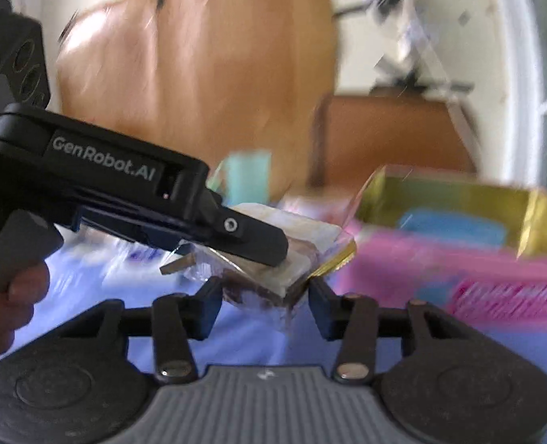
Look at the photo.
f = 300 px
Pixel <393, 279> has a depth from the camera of 21.4 centimetres.
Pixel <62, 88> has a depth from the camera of 65.1 centimetres.
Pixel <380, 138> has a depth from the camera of 55.2 centimetres.
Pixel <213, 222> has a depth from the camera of 10.5 centimetres.
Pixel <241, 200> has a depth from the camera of 56.1 centimetres.
